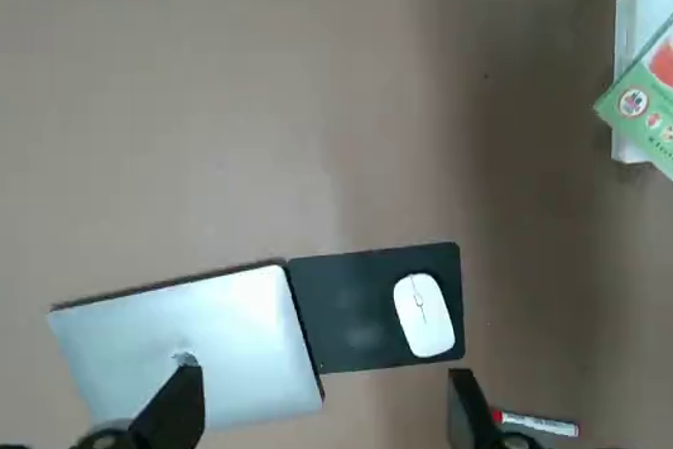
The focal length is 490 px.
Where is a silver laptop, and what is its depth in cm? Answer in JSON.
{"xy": [123, 344], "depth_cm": 61.2}
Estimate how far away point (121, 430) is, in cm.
11.0
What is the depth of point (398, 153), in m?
0.56
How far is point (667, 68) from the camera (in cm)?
48.7
